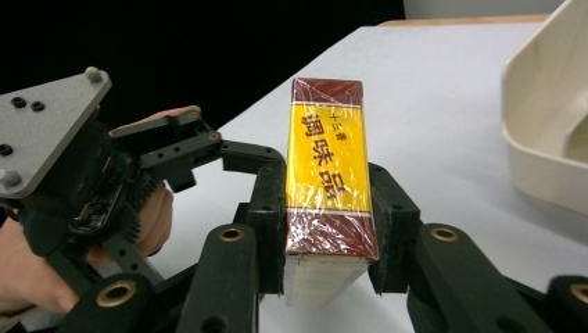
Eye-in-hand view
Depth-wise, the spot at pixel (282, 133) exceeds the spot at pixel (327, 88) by 11.1 inches.
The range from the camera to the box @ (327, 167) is 3.5 inches.
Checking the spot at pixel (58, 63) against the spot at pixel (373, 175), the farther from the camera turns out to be the spot at pixel (58, 63).
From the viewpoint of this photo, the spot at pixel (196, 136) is 7.9 inches away.
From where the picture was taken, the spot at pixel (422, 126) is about 11.7 inches away.
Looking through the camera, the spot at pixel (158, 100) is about 48.1 inches away.
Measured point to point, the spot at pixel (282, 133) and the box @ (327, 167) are 12.1 inches apart.
